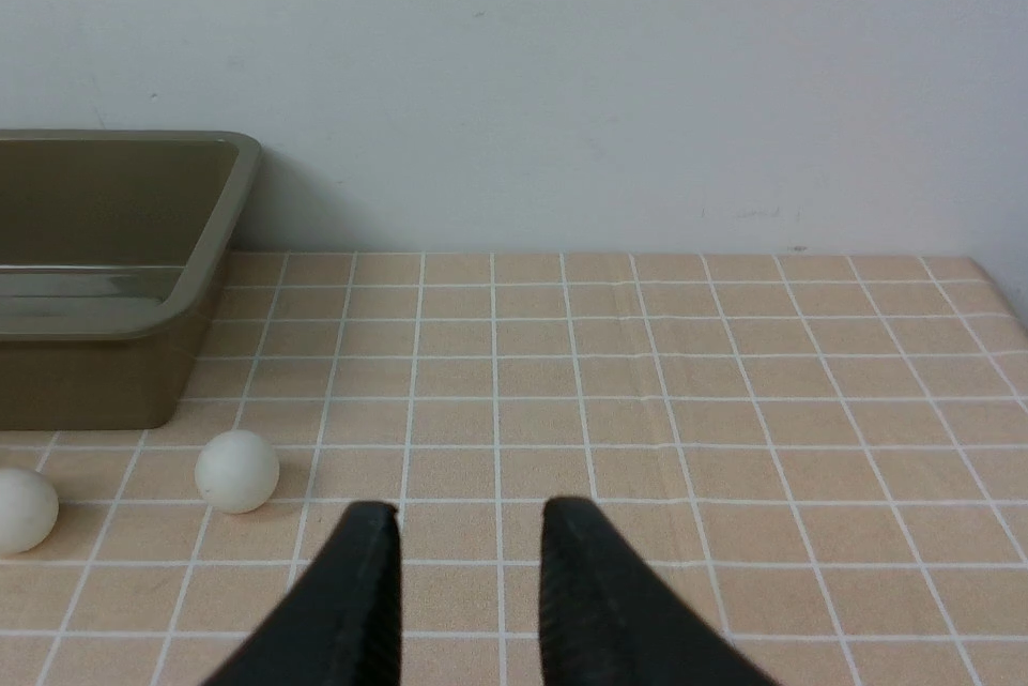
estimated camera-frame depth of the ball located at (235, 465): 46.7 centimetres
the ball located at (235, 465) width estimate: 3.9 centimetres
